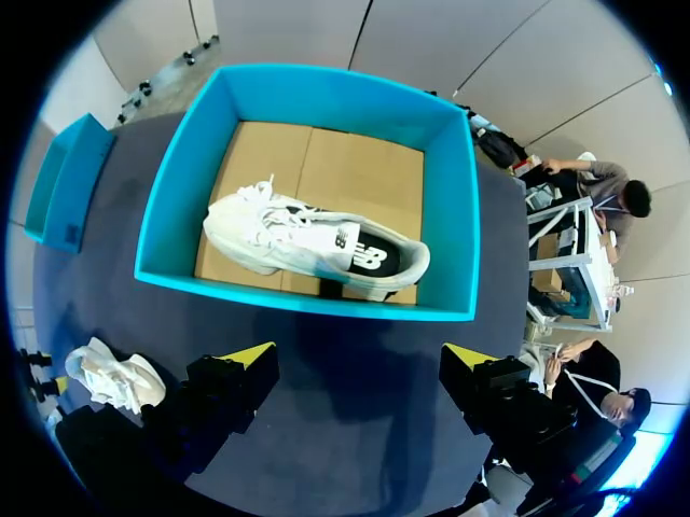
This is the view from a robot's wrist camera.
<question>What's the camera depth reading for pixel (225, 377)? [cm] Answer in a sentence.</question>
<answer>Pixel (225, 377) is at a depth of 6.1 cm.</answer>
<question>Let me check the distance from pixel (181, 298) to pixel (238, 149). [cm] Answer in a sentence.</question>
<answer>The straight-line distance between pixel (181, 298) and pixel (238, 149) is 26.3 cm.</answer>
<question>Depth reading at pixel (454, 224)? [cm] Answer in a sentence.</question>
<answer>The distance between the camera and pixel (454, 224) comes out to 28.0 cm.</answer>
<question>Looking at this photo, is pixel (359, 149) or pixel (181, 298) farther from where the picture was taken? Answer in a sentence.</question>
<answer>Measured from the camera, the farther of pixel (359, 149) and pixel (181, 298) is pixel (359, 149).</answer>
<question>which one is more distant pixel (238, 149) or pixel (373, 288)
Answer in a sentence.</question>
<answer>Comparing how far pixel (238, 149) and pixel (373, 288) are from the camera, the farther is pixel (238, 149).</answer>
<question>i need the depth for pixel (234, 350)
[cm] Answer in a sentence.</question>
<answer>Pixel (234, 350) appears at a camera distance of 28.9 cm.</answer>
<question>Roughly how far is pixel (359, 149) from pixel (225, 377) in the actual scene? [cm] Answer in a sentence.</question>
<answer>The actual distance between pixel (359, 149) and pixel (225, 377) is close to 38.2 cm.</answer>
